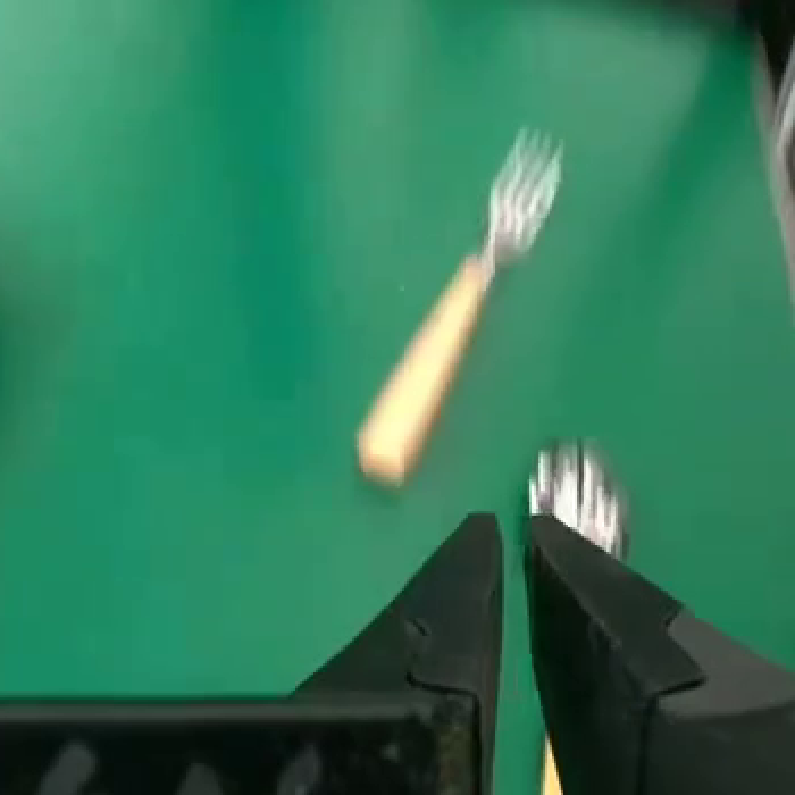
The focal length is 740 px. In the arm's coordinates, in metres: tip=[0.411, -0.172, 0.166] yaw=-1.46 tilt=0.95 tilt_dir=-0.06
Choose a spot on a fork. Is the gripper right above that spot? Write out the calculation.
Fork: pixel (453, 341)
Going straight down, the gripper lands at: (360, 739)
Offset right in the picture: about 0.028 m
Offset up in the picture: about 0.165 m
Picture right, in the arm's axes = (cos(yaw), sin(yaw)) = (cos(-1.46), sin(-1.46)) = (0.111, -0.994)
Picture up, in the arm's axes = (-sin(yaw), cos(yaw)) = (0.994, 0.111)
Move = offset right * picture right + offset up * picture up = 0.028 * (0.111, -0.994) + 0.165 * (0.994, 0.111) = (0.167, -0.010) m
New position = tip + move = (0.411, -0.172) + (0.167, -0.010) = (0.578, -0.182) m
Length of the move = sqrt(0.167^2 + (-0.010)^2) = 0.167 m
Lined up (within 0.02 m)? 0.167 >= 0.02, so no
